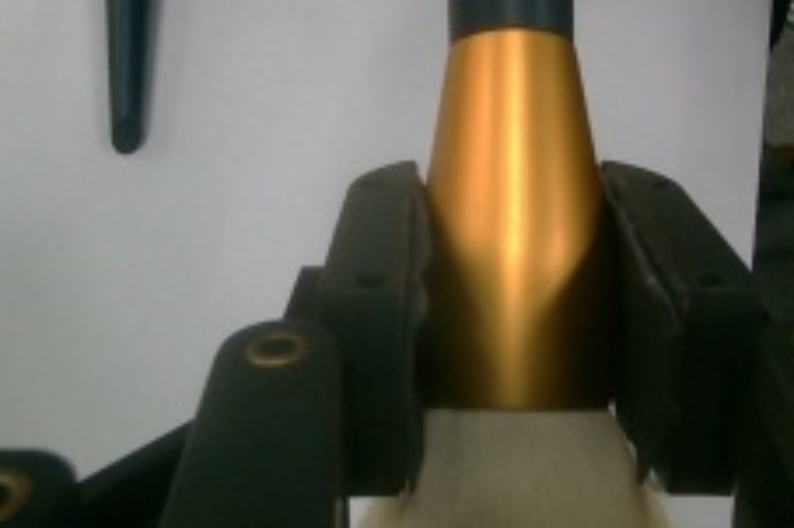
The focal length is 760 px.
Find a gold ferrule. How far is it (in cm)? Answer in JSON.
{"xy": [515, 354], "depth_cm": 8.2}
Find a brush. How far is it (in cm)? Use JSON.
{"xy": [526, 519], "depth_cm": 7.3}
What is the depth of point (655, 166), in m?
0.270
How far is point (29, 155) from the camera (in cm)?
22.3
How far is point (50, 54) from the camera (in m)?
0.240
